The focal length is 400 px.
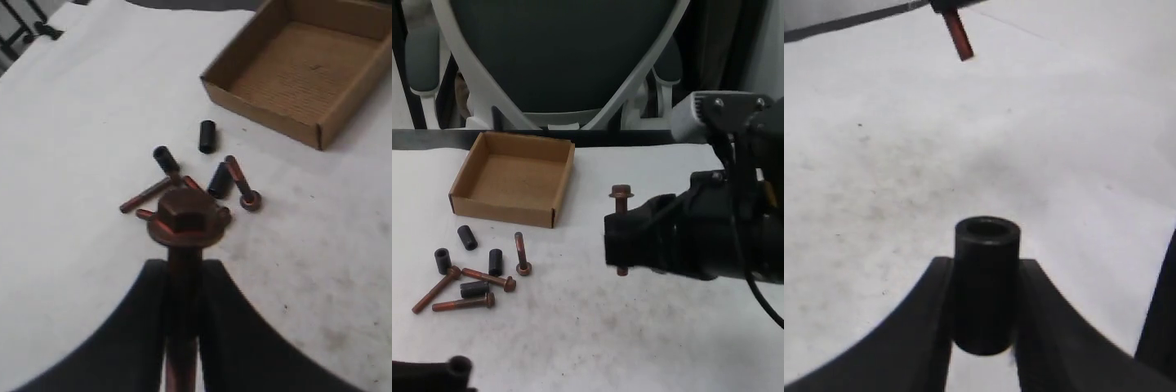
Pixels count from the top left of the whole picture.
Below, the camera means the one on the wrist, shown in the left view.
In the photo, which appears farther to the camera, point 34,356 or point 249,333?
point 34,356

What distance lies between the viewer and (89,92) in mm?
558

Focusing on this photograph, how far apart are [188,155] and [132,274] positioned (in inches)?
5.53

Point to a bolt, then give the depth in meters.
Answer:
(182, 219), 0.097 meters

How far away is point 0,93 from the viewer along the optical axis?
63.6 centimetres

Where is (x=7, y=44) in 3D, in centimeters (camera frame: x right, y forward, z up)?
(-90.3, 186.8, 72.3)

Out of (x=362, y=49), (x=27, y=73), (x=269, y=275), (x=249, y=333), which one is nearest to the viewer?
(x=249, y=333)

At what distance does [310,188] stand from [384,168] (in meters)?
0.065

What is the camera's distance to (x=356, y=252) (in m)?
0.329

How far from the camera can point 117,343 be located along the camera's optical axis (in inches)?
2.92

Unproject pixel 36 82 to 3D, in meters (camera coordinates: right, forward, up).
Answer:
(-0.250, 0.615, 0.177)

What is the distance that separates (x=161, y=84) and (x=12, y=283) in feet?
0.966

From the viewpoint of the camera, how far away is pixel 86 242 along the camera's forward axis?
16.71 inches

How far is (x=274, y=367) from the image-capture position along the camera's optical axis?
68 millimetres

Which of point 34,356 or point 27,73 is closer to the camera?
point 34,356

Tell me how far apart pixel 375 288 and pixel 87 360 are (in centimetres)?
29.1

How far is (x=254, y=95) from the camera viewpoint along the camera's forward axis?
0.446 meters

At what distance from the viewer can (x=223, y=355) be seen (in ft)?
0.245
